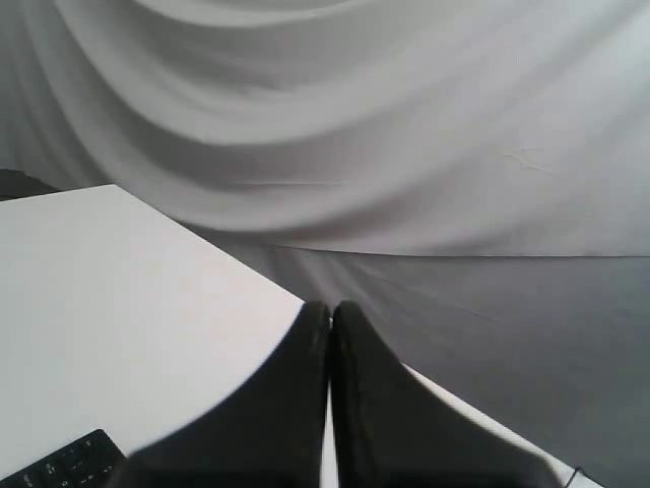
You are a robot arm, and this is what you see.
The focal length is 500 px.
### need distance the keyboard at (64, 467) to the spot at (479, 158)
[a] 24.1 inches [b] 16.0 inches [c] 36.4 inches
c

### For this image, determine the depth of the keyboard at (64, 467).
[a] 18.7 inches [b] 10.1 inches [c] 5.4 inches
a

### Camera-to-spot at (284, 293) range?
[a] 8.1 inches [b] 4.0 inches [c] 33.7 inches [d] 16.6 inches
c

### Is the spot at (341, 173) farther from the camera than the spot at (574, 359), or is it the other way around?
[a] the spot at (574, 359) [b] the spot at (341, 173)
b

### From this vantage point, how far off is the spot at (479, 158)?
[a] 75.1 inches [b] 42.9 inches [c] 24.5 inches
b

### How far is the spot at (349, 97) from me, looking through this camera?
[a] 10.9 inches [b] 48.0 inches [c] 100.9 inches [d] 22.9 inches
b

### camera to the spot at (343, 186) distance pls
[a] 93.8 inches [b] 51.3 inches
b

